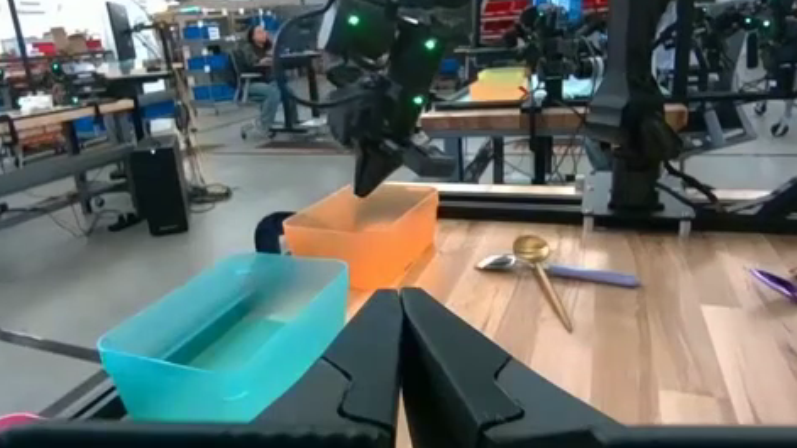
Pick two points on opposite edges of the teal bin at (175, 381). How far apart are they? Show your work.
Physical size ~ 19.1 cm
Edge pixels: (127, 408), (345, 272)
Apparent size = sqrt((345 - 127)**2 + (408 - 272)**2) = 257 px
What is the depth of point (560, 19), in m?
1.787
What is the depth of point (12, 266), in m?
3.327
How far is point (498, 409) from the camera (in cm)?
6.1
